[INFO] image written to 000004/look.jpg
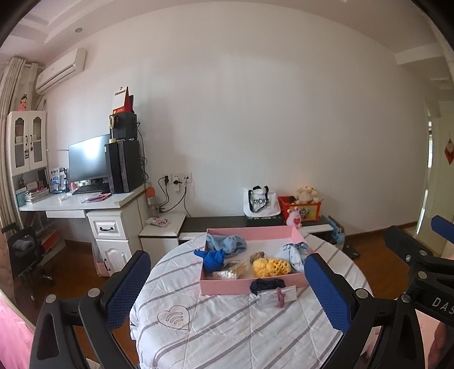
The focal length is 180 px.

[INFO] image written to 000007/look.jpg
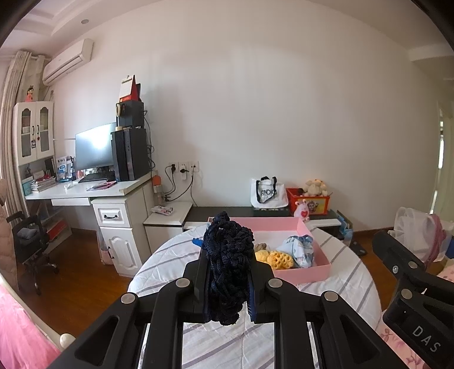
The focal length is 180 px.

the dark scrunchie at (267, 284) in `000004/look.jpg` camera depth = 339 mm
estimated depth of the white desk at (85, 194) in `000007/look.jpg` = 1050 mm
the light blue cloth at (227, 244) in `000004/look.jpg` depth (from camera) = 504 mm
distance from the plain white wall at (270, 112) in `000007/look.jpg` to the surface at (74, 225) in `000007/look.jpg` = 2678 mm
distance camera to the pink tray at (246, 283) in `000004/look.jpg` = 358 mm
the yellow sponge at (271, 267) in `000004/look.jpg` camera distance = 389 mm
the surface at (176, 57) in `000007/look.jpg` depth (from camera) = 1332 mm
